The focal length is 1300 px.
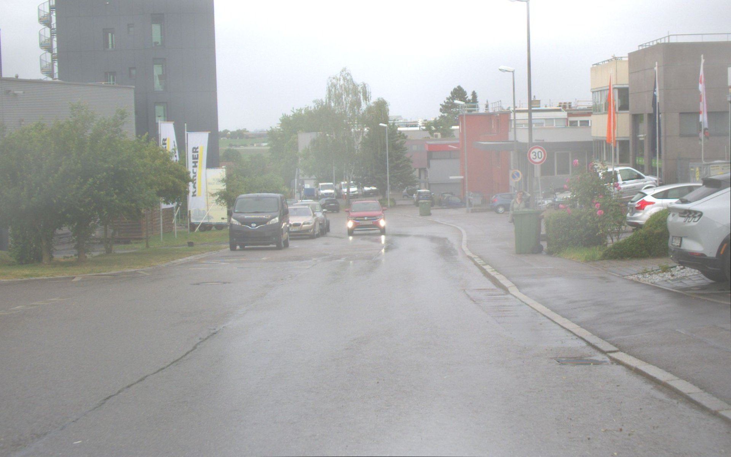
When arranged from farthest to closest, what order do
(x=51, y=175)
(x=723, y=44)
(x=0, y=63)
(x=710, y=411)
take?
1. (x=723, y=44)
2. (x=0, y=63)
3. (x=51, y=175)
4. (x=710, y=411)

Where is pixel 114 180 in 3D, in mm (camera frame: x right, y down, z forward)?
(-5861, -1007, 30686)

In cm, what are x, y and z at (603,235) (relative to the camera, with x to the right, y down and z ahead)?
(566, 28, 3069)

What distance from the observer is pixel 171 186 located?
122 ft

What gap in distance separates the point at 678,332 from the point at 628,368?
1.56m

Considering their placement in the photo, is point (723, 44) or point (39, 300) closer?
point (39, 300)

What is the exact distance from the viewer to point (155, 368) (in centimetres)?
1199

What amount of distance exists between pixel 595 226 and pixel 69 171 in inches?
485

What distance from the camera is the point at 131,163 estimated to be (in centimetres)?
3067

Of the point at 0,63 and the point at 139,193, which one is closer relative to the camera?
the point at 139,193

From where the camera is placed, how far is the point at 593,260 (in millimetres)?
26111

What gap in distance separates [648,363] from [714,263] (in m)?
5.89

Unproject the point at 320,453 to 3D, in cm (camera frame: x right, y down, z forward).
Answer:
(-26, 139, 796)

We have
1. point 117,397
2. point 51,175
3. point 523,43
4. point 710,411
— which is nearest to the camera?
point 710,411

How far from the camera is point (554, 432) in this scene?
839 cm

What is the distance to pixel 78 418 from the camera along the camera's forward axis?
9156 millimetres

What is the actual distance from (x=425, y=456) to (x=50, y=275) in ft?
69.6

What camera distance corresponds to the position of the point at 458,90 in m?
41.7

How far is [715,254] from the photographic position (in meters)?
16.7

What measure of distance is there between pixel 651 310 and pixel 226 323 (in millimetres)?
5153

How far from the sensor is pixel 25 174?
100 feet

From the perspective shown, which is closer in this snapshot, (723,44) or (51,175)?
(51,175)

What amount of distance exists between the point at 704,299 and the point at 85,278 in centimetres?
1398
